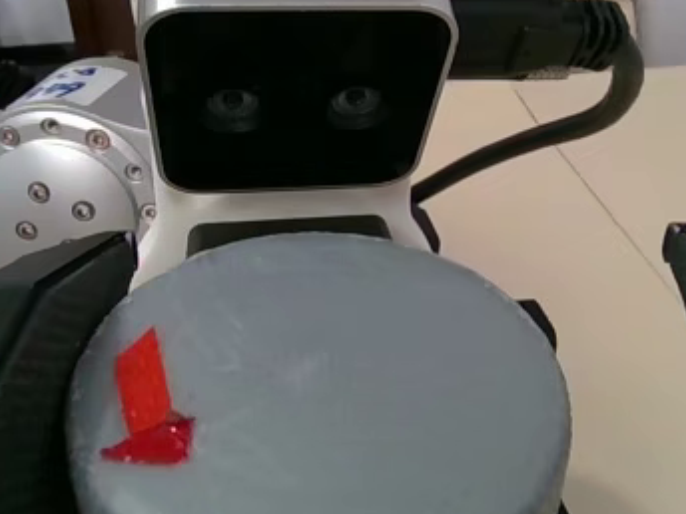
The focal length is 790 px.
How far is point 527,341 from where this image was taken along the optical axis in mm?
77

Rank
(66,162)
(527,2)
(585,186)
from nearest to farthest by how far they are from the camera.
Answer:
(527,2)
(66,162)
(585,186)

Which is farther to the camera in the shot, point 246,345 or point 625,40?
point 625,40

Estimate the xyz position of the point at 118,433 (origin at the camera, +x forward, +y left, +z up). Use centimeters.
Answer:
(7.0, 2.0, -1.5)

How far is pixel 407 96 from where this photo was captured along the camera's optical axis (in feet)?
0.359

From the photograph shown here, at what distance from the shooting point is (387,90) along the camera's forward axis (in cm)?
10.8

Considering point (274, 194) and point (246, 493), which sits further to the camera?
point (274, 194)

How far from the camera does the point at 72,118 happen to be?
0.189 m

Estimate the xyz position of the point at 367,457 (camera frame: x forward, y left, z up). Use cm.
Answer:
(6.7, -0.2, -1.7)

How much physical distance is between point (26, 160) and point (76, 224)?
2.0cm

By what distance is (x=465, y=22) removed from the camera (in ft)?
0.388

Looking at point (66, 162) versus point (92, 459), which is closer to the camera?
point (92, 459)

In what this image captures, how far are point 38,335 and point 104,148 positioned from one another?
0.129 m

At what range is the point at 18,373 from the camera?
6.5 cm

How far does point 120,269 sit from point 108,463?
30 millimetres

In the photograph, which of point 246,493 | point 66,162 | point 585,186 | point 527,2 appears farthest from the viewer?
point 585,186

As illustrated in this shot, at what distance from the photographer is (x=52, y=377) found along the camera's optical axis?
2.82 inches

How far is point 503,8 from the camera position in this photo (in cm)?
11.8

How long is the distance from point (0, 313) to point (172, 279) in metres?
0.019

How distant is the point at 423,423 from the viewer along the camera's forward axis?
69 mm

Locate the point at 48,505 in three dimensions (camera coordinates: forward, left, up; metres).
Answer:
(0.070, 0.026, -0.022)
